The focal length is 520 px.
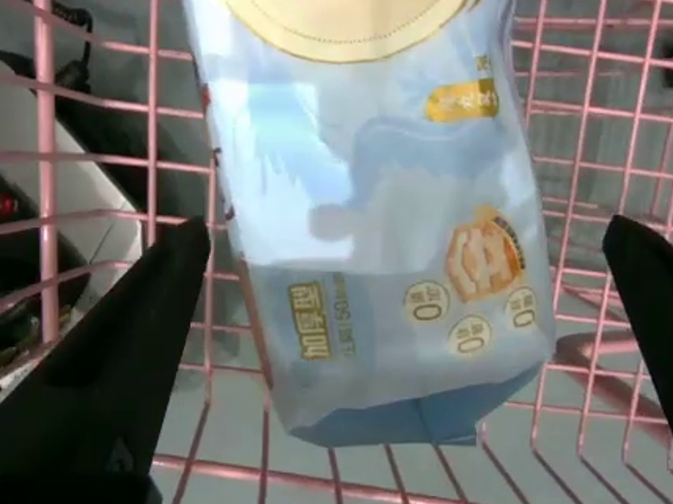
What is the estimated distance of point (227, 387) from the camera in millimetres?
831

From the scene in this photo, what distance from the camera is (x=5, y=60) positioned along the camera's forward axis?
595 millimetres

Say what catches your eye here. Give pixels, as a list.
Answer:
- cart (46, 127)
- pale-blue soft pack (367, 206)

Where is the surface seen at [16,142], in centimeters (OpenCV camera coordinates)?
(-37.1, -12.8, 61.6)

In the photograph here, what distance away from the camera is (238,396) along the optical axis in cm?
82.9

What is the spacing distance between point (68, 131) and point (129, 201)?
0.103m

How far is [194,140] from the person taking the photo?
0.805 metres

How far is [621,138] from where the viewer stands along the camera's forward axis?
0.737 meters

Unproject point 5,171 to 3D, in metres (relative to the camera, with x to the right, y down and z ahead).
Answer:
(-0.394, -0.096, 0.632)

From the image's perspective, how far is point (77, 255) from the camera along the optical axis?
0.650m

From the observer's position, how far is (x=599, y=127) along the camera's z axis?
734 mm

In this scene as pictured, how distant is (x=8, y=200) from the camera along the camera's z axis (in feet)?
2.083
